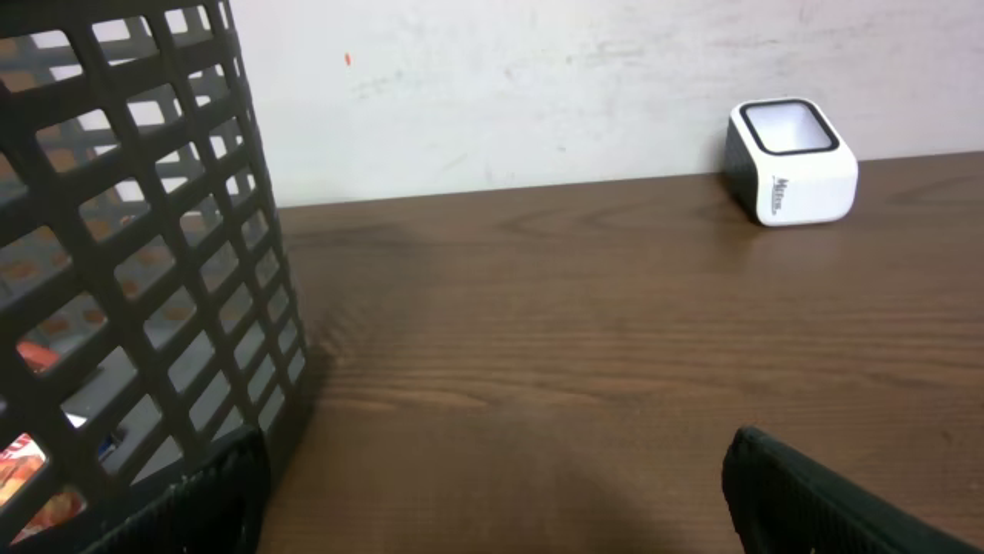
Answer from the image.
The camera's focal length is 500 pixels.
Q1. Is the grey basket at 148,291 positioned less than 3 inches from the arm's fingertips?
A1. No.

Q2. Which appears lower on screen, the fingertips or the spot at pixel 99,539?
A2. The spot at pixel 99,539.

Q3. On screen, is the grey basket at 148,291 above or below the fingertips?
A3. Above.

